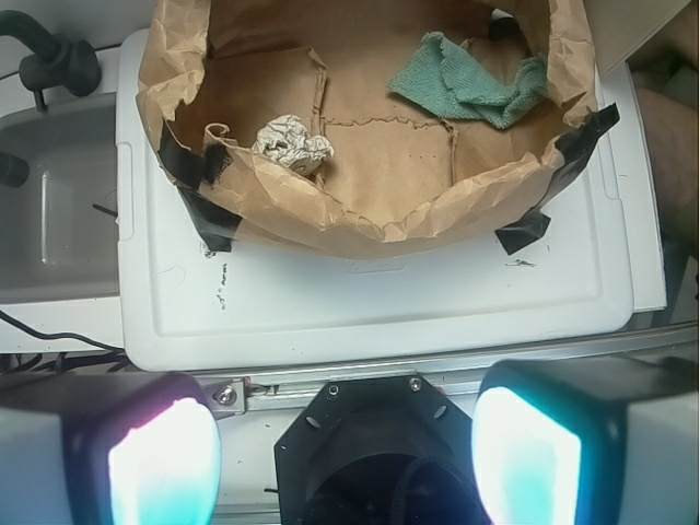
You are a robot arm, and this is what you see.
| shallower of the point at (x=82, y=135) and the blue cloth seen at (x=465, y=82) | the blue cloth seen at (x=465, y=82) |
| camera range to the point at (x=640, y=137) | 28.5 cm |
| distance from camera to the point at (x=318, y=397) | 26.5 cm |
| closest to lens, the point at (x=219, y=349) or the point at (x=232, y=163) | the point at (x=232, y=163) |
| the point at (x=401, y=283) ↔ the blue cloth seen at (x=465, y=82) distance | 16.1 cm |
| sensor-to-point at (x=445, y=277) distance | 28.0 cm |
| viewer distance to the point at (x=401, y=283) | 28.1 cm |
